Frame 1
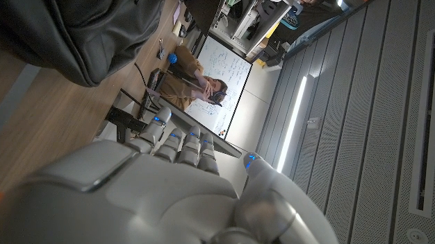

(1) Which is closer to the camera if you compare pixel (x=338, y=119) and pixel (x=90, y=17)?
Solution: pixel (x=90, y=17)
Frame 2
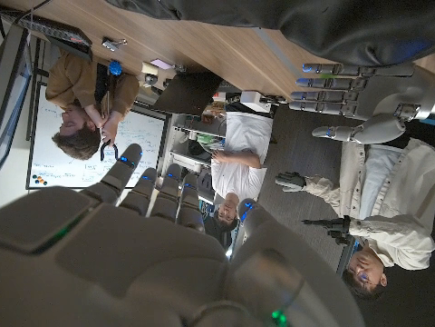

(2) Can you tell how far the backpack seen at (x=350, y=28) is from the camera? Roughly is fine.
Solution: 220 mm
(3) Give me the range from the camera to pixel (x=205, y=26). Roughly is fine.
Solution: 444 mm
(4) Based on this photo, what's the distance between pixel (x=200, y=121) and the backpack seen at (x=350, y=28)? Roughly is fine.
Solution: 2216 mm
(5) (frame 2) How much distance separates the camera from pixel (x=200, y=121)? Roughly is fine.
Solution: 2383 mm
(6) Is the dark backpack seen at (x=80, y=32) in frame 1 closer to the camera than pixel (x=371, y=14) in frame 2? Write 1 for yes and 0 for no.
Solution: 1
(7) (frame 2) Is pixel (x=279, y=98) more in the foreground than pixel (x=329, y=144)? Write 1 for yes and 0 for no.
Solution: 1
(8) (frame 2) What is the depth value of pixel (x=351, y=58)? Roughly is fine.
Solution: 261 mm
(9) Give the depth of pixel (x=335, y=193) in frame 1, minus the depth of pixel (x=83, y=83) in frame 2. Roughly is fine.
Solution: 298 mm
